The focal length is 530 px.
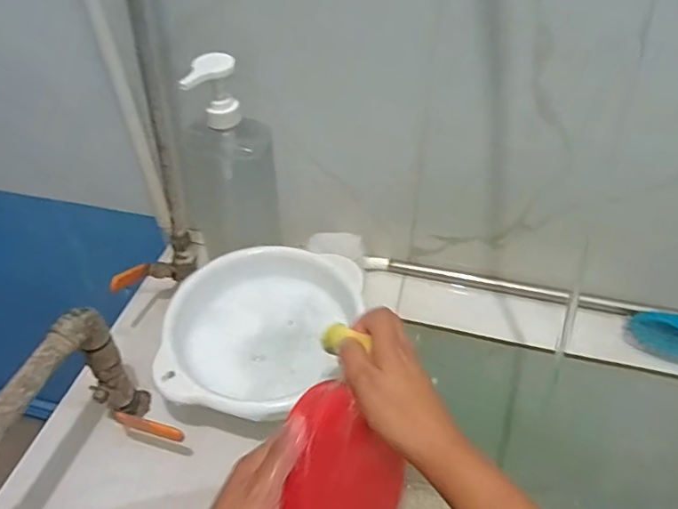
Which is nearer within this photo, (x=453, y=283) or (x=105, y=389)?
(x=105, y=389)

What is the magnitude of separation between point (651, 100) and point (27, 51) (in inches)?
34.78

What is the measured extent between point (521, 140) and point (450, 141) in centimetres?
7.3

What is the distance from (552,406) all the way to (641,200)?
0.352 meters

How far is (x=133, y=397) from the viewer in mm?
547

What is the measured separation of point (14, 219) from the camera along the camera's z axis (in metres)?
0.988

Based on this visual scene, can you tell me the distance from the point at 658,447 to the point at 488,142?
51.8 cm

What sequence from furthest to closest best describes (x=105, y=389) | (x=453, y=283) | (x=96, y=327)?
(x=453, y=283) > (x=105, y=389) > (x=96, y=327)

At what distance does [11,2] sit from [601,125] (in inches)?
32.72

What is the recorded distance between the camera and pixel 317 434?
0.356 meters

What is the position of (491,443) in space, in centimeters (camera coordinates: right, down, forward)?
(21.3, 26.3, 74.1)

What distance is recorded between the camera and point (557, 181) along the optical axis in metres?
0.551

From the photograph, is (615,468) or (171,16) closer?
(171,16)

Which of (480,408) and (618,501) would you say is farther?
(618,501)

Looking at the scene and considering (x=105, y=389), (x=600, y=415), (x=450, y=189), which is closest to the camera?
(x=105, y=389)

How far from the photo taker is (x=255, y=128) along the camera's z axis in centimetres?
55.2

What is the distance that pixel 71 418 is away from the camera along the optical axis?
21.38 inches

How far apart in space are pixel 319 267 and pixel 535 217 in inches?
9.59

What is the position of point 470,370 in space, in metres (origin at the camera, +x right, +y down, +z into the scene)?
(0.168, 0.148, 0.681)

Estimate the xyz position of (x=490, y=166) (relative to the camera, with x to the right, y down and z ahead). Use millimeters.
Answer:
(159, -92, 558)

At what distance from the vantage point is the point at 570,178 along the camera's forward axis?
0.547m

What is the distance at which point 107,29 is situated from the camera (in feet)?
1.863

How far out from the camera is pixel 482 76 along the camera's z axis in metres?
0.507
